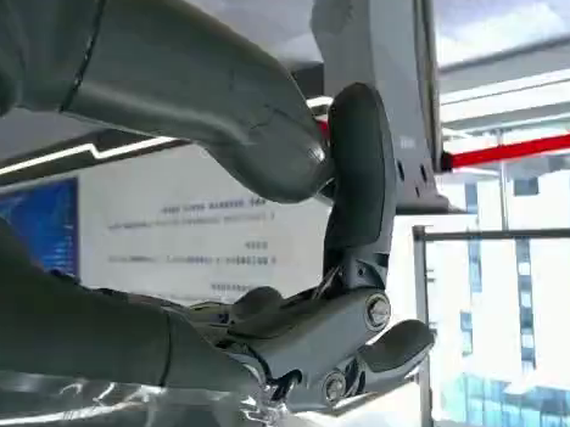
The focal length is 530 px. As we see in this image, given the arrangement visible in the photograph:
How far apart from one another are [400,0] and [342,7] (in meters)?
0.171

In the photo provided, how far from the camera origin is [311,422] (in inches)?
128.13

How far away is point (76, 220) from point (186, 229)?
1843mm

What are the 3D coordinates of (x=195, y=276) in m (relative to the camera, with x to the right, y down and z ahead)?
(-0.684, 0.492, 4.212)

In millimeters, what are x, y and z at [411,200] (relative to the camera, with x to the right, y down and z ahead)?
(305, -32, 1243)

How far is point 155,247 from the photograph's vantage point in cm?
458.7

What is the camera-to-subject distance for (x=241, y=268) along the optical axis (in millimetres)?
3842

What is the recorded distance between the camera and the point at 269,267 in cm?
363.7

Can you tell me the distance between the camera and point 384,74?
50.39 inches

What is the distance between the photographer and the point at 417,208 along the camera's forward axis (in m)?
1.248

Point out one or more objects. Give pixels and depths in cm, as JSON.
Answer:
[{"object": "grey sensor panel", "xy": [373, 13], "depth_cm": 127.1}]

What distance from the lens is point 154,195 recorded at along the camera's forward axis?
462.1cm

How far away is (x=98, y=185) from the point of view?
17.316 feet
